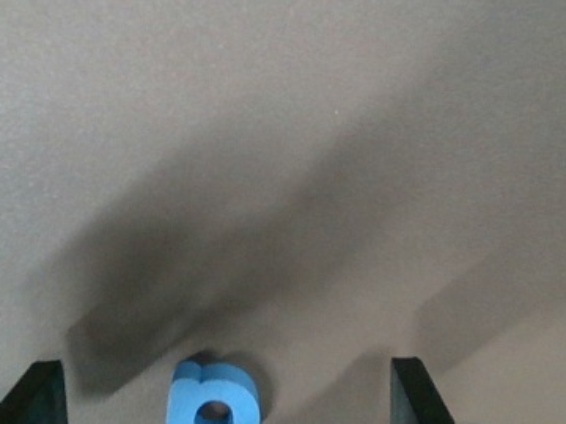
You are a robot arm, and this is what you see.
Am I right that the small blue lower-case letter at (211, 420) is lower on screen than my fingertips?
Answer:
yes
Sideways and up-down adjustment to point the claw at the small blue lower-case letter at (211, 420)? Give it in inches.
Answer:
left: 0.2 inches; down: 0.4 inches
